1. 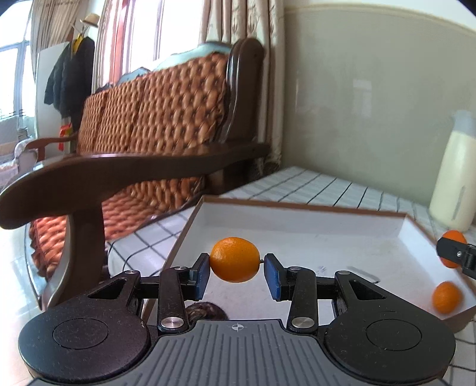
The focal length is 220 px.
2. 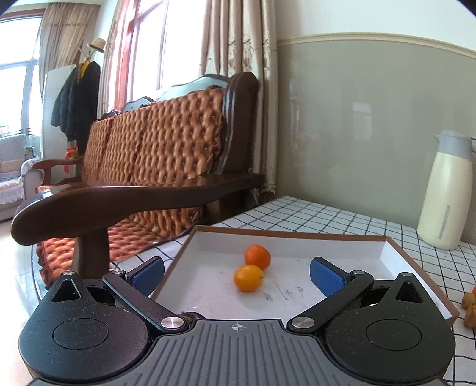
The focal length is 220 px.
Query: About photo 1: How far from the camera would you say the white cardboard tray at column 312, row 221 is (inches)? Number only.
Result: 12.0
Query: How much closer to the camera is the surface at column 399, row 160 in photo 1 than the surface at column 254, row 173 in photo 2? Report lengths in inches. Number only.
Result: 10.0
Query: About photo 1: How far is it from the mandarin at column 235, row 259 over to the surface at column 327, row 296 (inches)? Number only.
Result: 2.5
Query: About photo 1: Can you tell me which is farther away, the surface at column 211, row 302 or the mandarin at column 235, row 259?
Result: surface at column 211, row 302
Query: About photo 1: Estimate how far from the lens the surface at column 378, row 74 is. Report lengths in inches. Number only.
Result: 17.3
